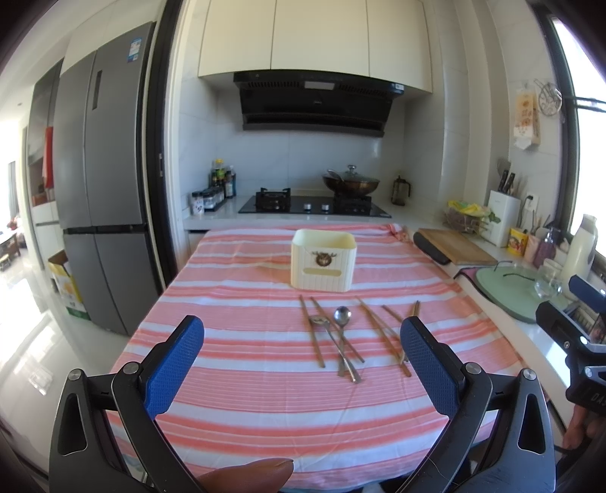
- the cream utensil holder at (322, 257) how wide
Use a full sentence.
- The cream utensil holder at (322, 257) is roughly 155 millimeters across.
- Which is the more faraway one, the fridge at (99, 257) or the cream utensil holder at (322, 257)? Use a full sentence.
- Of the fridge at (99, 257) and the cream utensil holder at (322, 257), the one farther from the camera is the fridge.
